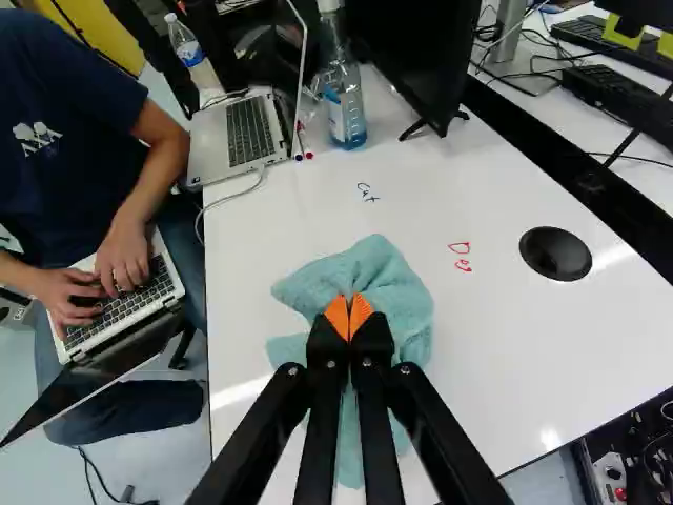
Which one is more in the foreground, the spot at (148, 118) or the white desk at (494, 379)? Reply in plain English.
Between the spot at (148, 118) and the white desk at (494, 379), the one closer to the camera is the white desk at (494, 379).
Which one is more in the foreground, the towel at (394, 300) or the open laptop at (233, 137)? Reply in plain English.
Between the towel at (394, 300) and the open laptop at (233, 137), the one closer to the camera is the towel.
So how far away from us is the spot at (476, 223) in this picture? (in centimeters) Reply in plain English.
In this image, the depth of the spot at (476, 223) is roughly 38.9 centimeters.
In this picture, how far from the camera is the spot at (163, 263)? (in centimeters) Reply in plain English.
Seen from the camera, the spot at (163, 263) lies at a depth of 59.0 centimeters.
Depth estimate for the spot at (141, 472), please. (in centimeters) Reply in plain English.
The spot at (141, 472) has a depth from the camera of 92.7 centimeters.
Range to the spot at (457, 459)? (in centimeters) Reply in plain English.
The range from the camera to the spot at (457, 459) is 8.6 centimeters.
